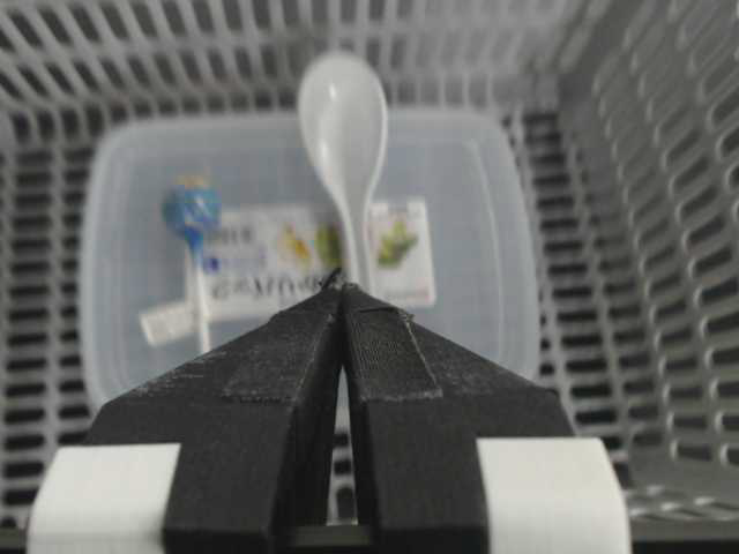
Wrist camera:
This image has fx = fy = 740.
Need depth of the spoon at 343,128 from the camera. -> 35.3 cm
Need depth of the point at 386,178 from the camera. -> 36.2 cm
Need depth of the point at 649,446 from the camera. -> 39.1 cm
